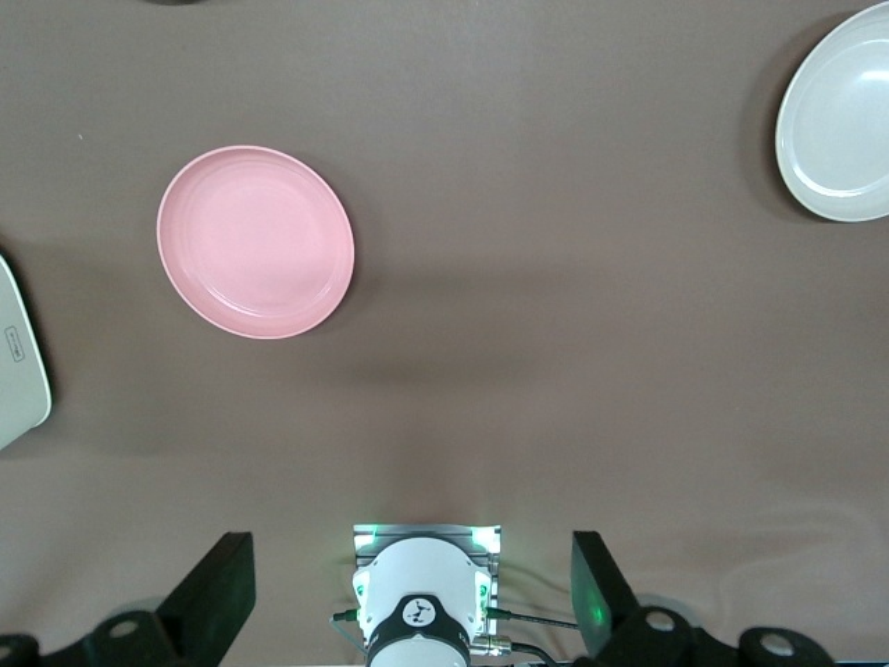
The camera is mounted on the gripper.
How broad is the pink plate?

19.8 centimeters, roughly.

What distance is the pink plate from the camera at?

Approximately 56.1 centimeters.

